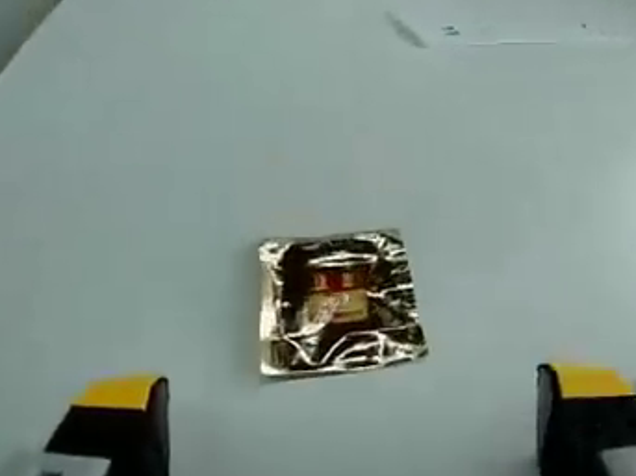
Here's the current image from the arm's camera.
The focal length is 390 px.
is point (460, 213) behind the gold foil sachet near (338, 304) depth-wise Yes.
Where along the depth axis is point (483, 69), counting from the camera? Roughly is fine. 25 centimetres.
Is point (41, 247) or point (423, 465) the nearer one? Point (423, 465).
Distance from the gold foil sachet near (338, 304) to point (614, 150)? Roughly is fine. 21 centimetres.
